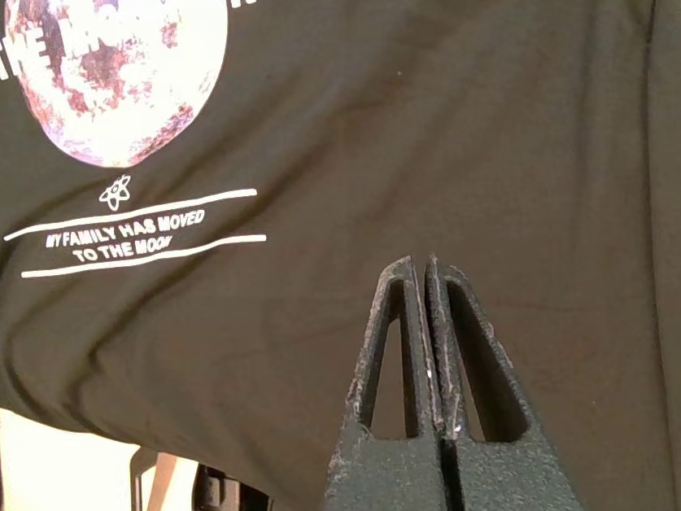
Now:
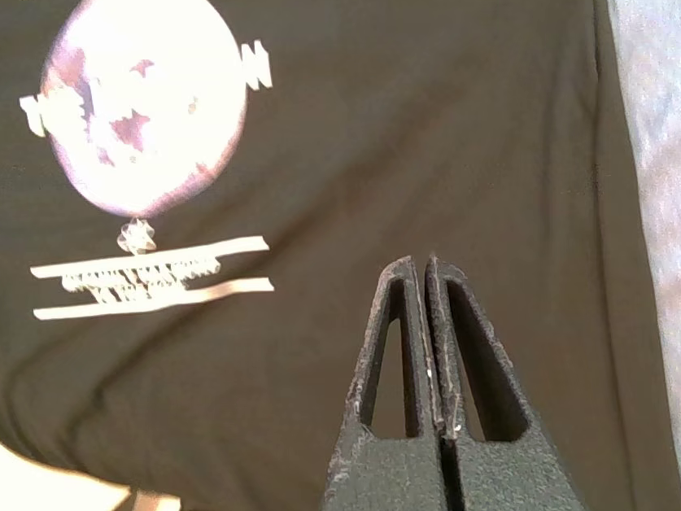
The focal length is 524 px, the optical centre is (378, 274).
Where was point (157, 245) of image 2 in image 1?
[138, 197]
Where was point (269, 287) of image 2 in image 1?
[262, 237]
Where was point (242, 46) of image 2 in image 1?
out of view
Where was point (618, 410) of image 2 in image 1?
[662, 382]
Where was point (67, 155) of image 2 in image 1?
[37, 102]
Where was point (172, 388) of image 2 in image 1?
[168, 351]
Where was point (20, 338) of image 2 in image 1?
[9, 300]
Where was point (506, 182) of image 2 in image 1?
[536, 114]
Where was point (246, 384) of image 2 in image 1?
[245, 347]
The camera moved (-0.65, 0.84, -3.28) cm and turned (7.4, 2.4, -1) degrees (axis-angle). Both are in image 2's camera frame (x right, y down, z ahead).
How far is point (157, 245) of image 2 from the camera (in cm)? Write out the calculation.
Same point in image 1: (138, 197)
Lens distortion: small
With the camera's turn undone = (138, 197) rotated by (-7.4, -2.4, 1) degrees = (115, 260)
Parallax in x = 115 - 157 = -42 px
Pixels from centre = 115 - 378 = -263 px
Depth = (focal length * move right - pixels from centre * move ahead) / parallax = (524 * (-0.65) - (-263) * (-3.28)) / (-42) = (-340.6 - 862.64) / (-42) = -1203.24 / (-42) = 28.6 cm
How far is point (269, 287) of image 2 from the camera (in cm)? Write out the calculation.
Same point in image 1: (262, 237)
Lens distortion: small
With the camera's turn undone = (262, 237) rotated by (-7.4, -2.4, 1) degrees = (239, 303)
Parallax in x = 239 - 269 = -30 px
Pixels from centre = 239 - 378 = -139 px
Depth = (focal length * move right - pixels from centre * move ahead) / parallax = (524 * (-0.65) - (-139) * (-3.28)) / (-30) = (-340.6 - 455.92) / (-30) = -796.52 / (-30) = 26.6 cm
